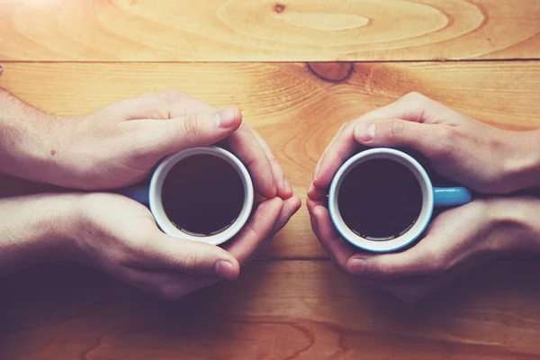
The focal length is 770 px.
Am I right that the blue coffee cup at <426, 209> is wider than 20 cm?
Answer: no
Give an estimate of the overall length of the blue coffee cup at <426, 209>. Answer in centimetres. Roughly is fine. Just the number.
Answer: 11
